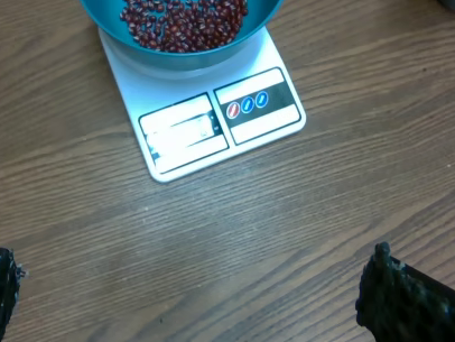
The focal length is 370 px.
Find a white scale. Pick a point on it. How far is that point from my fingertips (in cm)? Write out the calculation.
Where the fingertips would meet: pixel (191, 270), depth ≈ 9.5 cm
White scale: pixel (210, 112), depth ≈ 33.0 cm
Forward = object depth - fingertip depth = 33.0 - 9.5 = 23.5 cm
Right of the fingertips ≈ 1.4 cm
Down from the fingertips ≈ -5.9 cm
Total distance = √(forward² + right² + down²) = √(23.5² + 1.4² + (-5.9)²) = 24.3 cm
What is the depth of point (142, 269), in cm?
31.2
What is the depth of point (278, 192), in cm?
33.2
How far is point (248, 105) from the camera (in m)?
0.334
